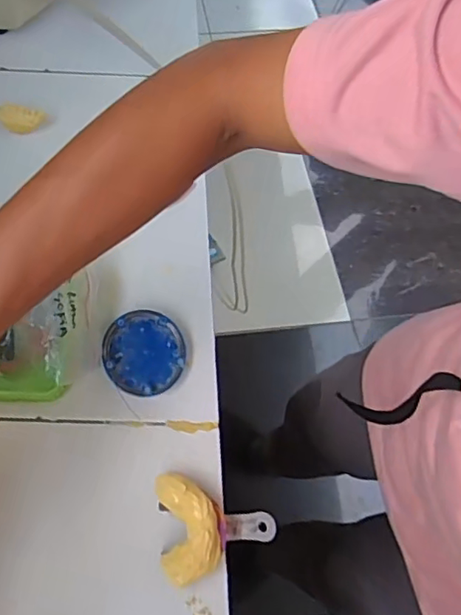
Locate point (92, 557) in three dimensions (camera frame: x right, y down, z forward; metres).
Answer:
(-0.120, 0.199, 0.478)

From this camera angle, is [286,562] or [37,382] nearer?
[37,382]

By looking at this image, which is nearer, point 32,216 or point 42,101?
point 32,216

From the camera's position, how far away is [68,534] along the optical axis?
1.566 feet

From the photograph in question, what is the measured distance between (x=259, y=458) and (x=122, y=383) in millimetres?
787

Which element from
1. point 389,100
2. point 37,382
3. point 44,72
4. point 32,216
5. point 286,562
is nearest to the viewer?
point 389,100

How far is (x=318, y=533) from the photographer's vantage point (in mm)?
1119

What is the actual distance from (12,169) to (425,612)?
2.103 ft

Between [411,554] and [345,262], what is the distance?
904mm

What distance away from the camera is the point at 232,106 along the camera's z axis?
0.965ft

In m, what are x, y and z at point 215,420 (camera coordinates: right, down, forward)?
(-0.021, 0.095, 0.524)

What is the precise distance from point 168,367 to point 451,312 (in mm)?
284

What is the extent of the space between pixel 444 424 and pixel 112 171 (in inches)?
13.40

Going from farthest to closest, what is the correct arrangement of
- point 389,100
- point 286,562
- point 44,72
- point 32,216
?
1. point 286,562
2. point 44,72
3. point 32,216
4. point 389,100

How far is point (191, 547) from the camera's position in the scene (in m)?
0.467

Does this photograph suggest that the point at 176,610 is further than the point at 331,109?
Yes

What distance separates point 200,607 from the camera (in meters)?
0.484

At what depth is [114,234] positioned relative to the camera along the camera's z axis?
313mm

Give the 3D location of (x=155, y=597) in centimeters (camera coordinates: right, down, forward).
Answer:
(-6.9, 22.4, 48.3)

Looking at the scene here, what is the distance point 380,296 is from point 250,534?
106.5 centimetres

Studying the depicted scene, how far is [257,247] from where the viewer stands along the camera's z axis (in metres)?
1.407

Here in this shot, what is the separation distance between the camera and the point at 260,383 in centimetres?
138.4

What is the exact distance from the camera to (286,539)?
116.0cm
